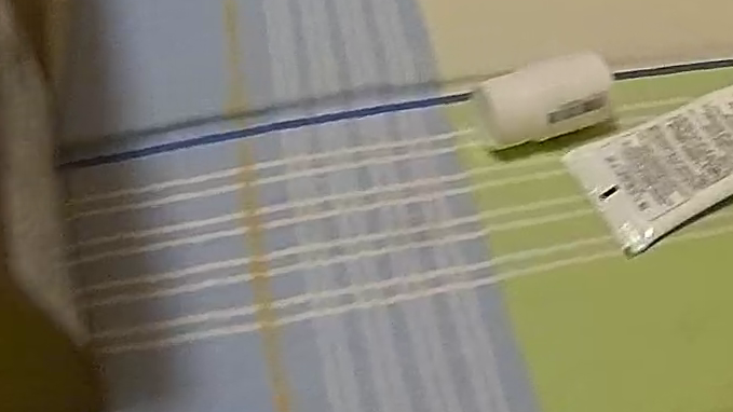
To swap the places of the white squeeze tube near (721, 143) and the small white bottle near (546, 100), which way in the image must the white squeeze tube near (721, 143) move, right or left? -> left
To get the small white bottle near (546, 100) out of the picture by the shortest sideways route, do I slide it left or right? -> right
